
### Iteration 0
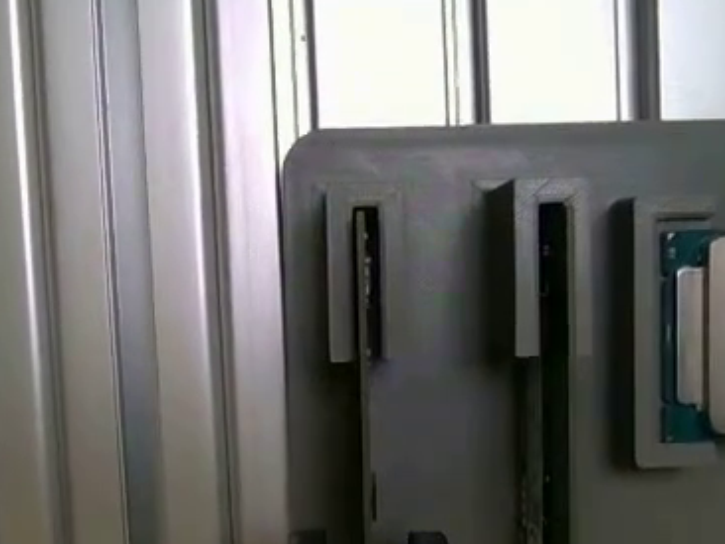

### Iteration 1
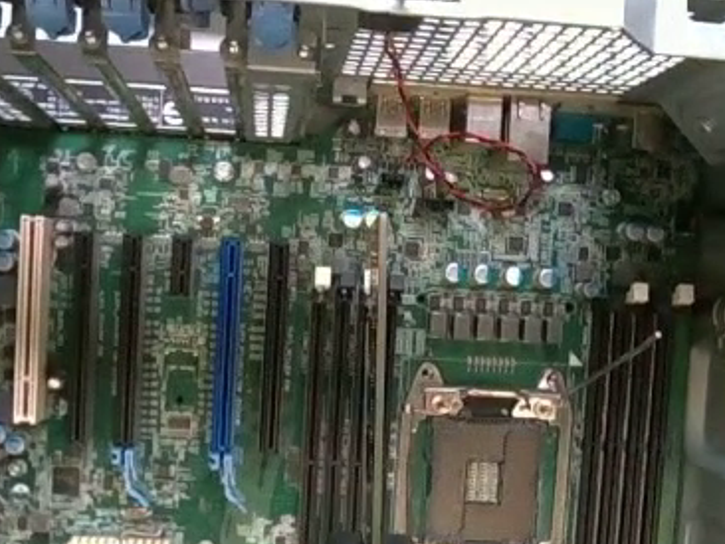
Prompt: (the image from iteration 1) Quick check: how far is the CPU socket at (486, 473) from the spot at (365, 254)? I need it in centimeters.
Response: A string stretched from the CPU socket at (486, 473) to the spot at (365, 254) would measure 11.2 cm.

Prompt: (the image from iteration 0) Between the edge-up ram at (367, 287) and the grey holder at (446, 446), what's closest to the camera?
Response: Between the edge-up ram at (367, 287) and the grey holder at (446, 446), the one more in the foreground is the edge-up ram.

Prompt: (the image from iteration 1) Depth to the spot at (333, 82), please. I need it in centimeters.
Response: The z-distance from the camera to the spot at (333, 82) is 29.1 cm.

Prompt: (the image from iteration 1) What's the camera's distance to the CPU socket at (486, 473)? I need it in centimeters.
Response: Along the camera's viewing axis, the CPU socket at (486, 473) is 34.7 cm out.

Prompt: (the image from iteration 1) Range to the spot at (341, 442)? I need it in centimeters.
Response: The distance from the camera to the spot at (341, 442) is 33.6 cm.

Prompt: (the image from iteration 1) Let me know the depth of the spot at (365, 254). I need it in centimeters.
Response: The camera is separated from the spot at (365, 254) by 34.2 cm.

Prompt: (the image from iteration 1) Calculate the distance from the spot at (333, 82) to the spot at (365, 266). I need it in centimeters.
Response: Straight-line distance, the spot at (333, 82) to the spot at (365, 266): 8.4 cm.

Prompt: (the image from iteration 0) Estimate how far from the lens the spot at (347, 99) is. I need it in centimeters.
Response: As far as I can tell, the spot at (347, 99) is 18.2 cm from the camera.

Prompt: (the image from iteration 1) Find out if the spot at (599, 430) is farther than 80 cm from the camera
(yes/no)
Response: no

